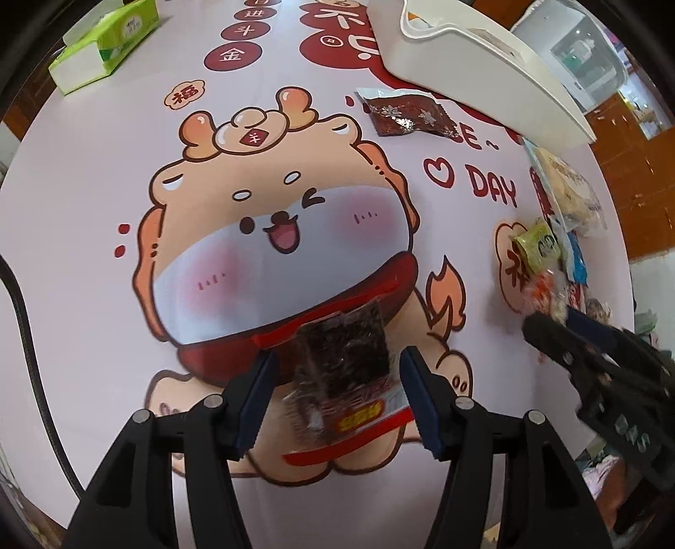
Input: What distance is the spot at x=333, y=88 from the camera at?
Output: 6.6 inches
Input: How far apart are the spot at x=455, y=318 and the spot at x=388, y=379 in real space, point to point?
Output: 2.5 inches
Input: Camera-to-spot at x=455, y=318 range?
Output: 6.1 inches
